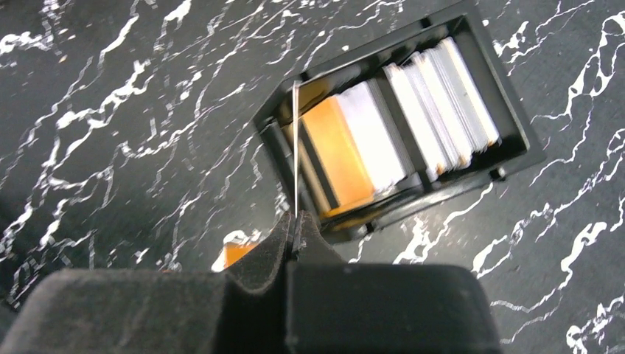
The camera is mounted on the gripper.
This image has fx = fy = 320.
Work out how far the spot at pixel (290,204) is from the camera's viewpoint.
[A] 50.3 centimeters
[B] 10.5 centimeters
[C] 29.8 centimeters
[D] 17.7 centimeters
C

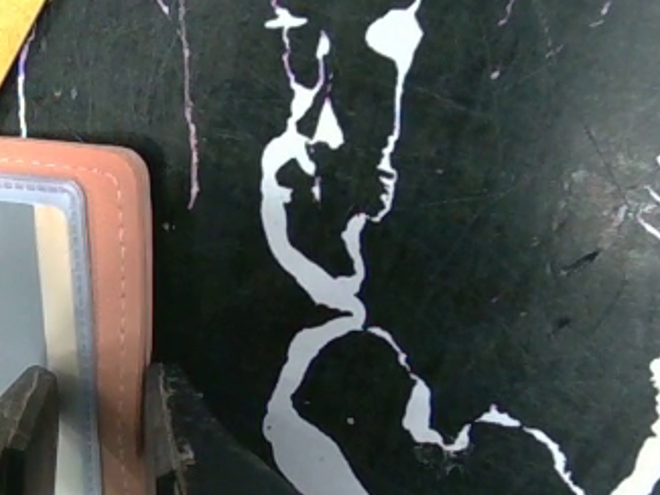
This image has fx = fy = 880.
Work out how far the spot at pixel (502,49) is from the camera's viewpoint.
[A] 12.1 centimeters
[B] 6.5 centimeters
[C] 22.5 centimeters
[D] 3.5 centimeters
A

